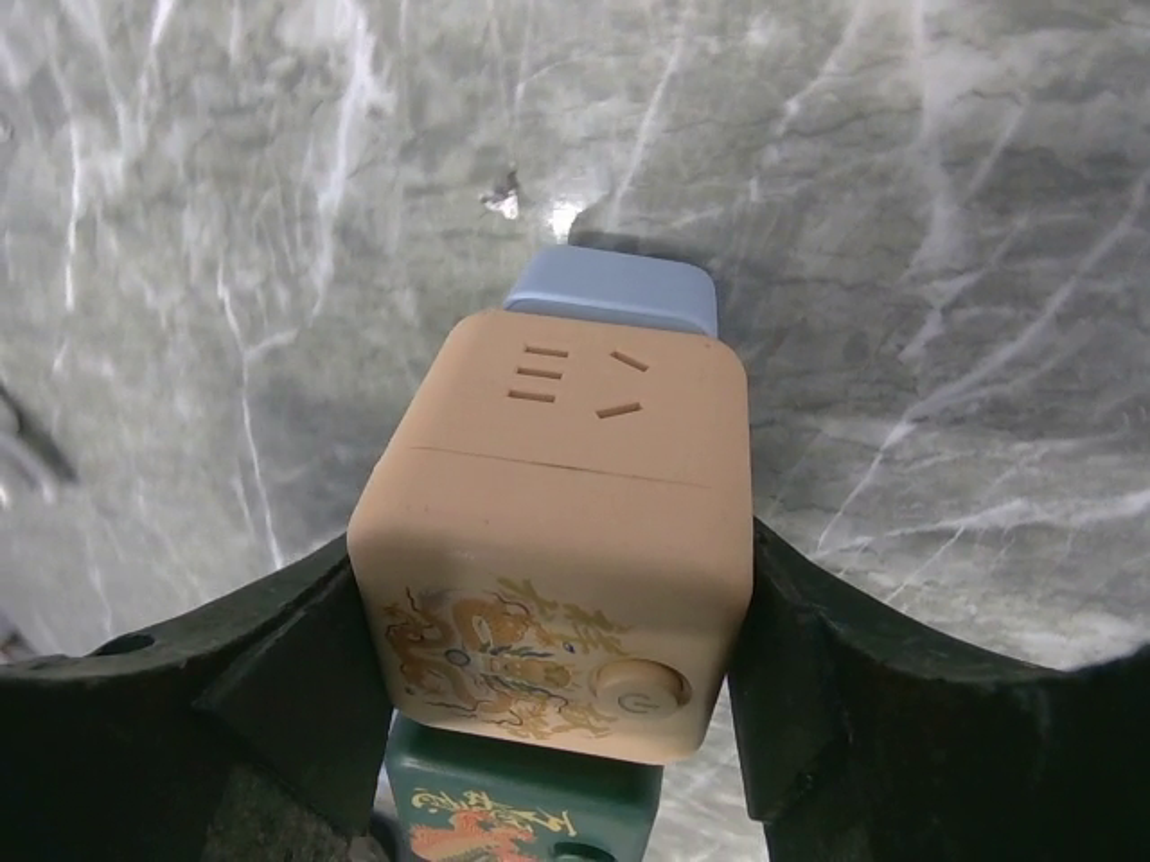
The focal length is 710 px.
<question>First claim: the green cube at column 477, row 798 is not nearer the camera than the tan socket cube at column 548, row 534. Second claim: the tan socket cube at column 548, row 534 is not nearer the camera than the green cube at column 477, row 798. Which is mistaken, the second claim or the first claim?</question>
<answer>the second claim</answer>
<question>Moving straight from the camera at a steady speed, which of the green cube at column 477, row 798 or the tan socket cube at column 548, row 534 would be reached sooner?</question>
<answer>the tan socket cube</answer>
